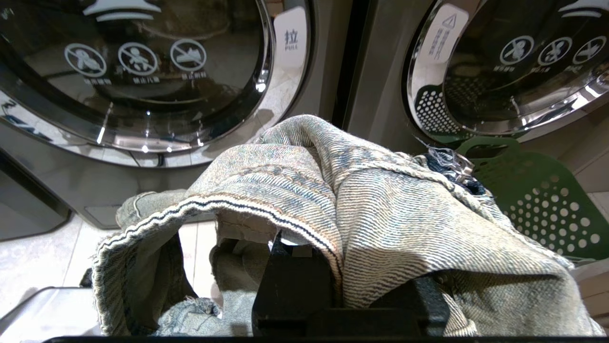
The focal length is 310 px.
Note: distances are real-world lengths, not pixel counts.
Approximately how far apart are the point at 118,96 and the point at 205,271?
51.5cm

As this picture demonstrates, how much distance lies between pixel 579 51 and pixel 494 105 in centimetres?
15.5

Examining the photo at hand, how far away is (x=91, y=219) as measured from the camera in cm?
80.7

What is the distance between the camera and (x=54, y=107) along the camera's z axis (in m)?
0.505

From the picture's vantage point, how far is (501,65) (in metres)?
0.557

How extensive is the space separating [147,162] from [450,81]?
61.2 cm

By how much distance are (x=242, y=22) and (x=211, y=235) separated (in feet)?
2.049

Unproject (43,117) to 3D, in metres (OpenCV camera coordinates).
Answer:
(-0.433, -0.091, 0.509)

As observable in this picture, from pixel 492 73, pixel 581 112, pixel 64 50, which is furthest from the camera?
pixel 581 112

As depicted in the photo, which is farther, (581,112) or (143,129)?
(581,112)

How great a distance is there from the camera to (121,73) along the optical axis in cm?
48.0

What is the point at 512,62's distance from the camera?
55.5 centimetres

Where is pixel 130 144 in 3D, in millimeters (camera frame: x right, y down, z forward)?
(-336, -54, 596)

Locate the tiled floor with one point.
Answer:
(37, 257)

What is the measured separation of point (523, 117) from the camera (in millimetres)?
666

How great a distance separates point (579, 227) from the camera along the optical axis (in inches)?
26.89

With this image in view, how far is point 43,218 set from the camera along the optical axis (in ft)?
2.641

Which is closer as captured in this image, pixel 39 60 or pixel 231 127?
pixel 39 60
